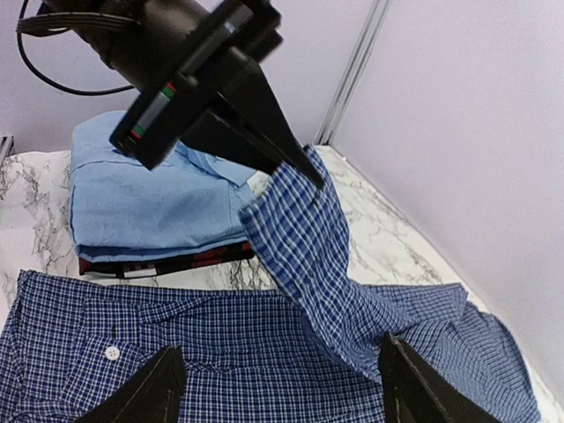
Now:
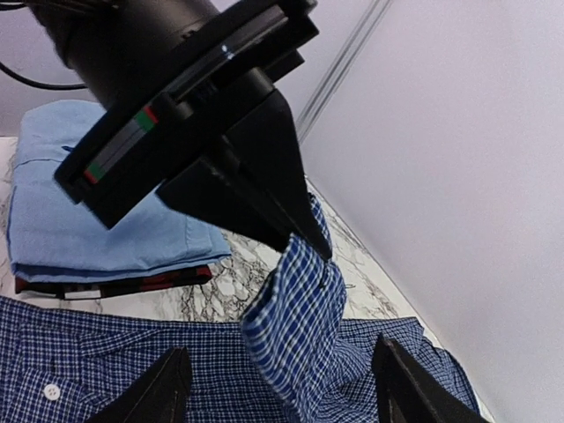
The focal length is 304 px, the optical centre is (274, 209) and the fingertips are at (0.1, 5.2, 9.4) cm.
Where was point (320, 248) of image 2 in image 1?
[311, 176]
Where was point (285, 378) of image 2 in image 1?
[287, 273]
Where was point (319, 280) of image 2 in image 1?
[311, 199]
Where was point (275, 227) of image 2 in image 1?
[270, 158]
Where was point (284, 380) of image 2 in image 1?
[286, 275]
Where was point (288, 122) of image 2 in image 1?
[262, 80]
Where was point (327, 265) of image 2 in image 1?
[320, 191]
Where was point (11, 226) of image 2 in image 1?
[73, 217]
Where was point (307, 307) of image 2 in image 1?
[304, 219]
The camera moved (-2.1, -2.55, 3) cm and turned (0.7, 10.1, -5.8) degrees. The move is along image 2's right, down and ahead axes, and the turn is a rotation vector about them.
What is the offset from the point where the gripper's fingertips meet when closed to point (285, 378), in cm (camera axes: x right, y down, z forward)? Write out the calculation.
Match in image 1: (287, 273)
Lens distortion: too large to triangulate
Depth ≈ 9.0 cm
Right of the camera ≈ 0.4 cm
Down from the camera ≈ 5.6 cm
Offset = (right, down, depth) - fingertips = (0.4, 5.6, 9.0) - (0.1, 5.2, 9.4) = (0.3, 0.4, -0.4) cm
If I closed now, would that point be between the fingertips? yes
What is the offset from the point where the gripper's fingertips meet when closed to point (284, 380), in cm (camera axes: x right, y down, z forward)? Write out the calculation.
Match in image 1: (286, 275)
Lens distortion: too large to triangulate
Depth ≈ 8.9 cm
Right of the camera ≈ 0.3 cm
Down from the camera ≈ 5.6 cm
Offset = (right, down, depth) - fingertips = (0.3, 5.6, 8.9) - (0.1, 5.2, 9.4) = (0.2, 0.4, -0.5) cm
If I closed now, would that point be between the fingertips? yes
